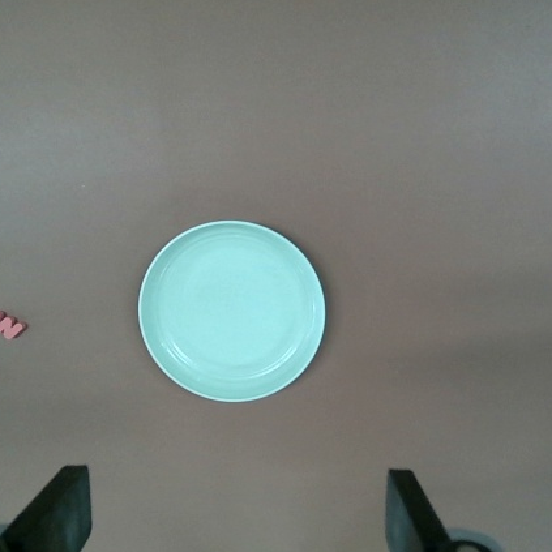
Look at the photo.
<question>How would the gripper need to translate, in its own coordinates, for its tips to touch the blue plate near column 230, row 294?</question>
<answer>left by 1.4 inches; up by 0.7 inches; forward by 15.6 inches</answer>
